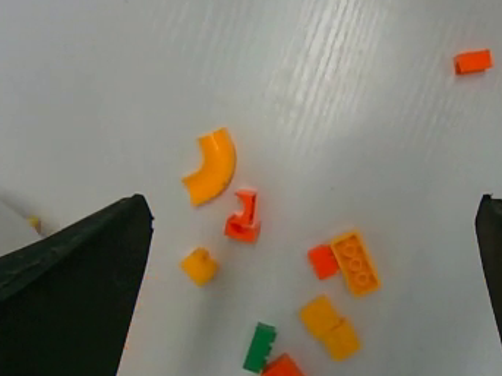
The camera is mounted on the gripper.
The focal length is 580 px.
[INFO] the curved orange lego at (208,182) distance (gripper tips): 16.3 cm.
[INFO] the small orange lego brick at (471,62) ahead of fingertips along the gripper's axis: 14.1 cm.
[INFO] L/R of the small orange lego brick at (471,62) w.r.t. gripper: Right.
